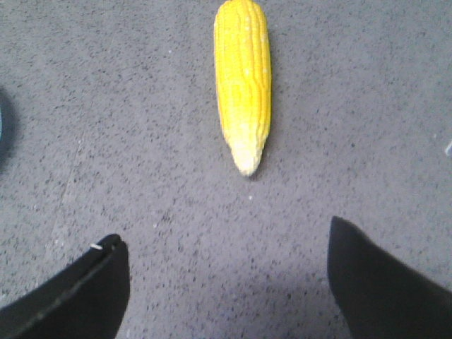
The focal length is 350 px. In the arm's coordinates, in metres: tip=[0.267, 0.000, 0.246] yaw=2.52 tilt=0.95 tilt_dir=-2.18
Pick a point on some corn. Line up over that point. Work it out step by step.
Corn: pixel (241, 35)
Spot straight below the gripper: (238, 325)
Gap right in the picture ≈ 0.011 m
Gap up in the picture ≈ 0.224 m
Picture right, in the arm's axes = (cos(yaw), sin(yaw)) = (cos(2.52), sin(2.52)) = (-0.813, 0.582)
Picture up, in the arm's axes = (-sin(yaw), cos(yaw)) = (-0.582, -0.813)
Move = gap right * picture right + gap up * picture up = 0.011 * (-0.813, 0.582) + 0.224 * (-0.582, -0.813) = (-0.139, -0.176) m
New position = tip + move = (0.267, 0.000) + (-0.139, -0.176) = (0.128, -0.176) m
Length of the move = sqrt((-0.139)^2 + (-0.176)^2) = 0.224 m
Lined up already (within 0.02 m)? 0.224 >= 0.02, so no
